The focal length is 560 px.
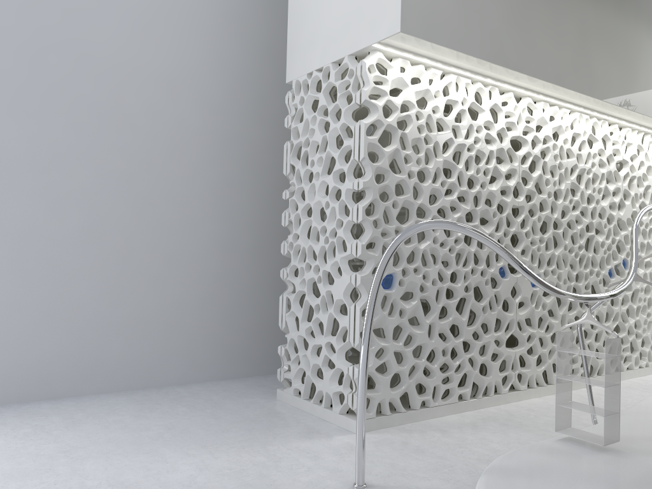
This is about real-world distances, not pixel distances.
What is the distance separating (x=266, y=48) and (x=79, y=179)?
265 cm

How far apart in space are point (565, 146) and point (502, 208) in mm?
1170

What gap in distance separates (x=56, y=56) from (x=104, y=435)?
349 centimetres

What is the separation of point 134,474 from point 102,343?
228cm

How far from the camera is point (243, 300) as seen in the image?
6444mm

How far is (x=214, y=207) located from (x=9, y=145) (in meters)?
2.05

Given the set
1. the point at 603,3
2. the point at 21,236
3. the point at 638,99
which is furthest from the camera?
the point at 638,99

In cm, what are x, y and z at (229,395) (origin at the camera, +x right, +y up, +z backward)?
(-96, -150, -561)

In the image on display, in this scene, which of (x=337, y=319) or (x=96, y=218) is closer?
(x=337, y=319)

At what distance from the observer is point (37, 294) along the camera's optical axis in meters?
5.22

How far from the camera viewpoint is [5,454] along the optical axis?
151 inches

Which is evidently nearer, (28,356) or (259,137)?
(28,356)

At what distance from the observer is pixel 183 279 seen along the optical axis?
6.03 metres

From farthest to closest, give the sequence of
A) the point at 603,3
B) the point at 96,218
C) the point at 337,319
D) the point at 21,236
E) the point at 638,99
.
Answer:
the point at 638,99 > the point at 603,3 > the point at 96,218 > the point at 21,236 > the point at 337,319

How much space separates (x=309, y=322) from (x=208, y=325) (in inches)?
60.6

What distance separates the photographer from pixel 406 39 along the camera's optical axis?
453 centimetres

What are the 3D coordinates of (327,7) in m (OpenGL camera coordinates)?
(0.01, 2.11, -5.04)

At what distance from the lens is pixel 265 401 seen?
214 inches

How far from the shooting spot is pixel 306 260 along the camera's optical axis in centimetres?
517

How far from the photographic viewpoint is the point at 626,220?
704cm

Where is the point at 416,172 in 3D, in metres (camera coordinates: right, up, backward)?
(0.79, 0.63, -4.89)

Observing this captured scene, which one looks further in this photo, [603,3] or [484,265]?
[603,3]

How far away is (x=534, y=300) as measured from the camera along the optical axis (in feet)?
19.3
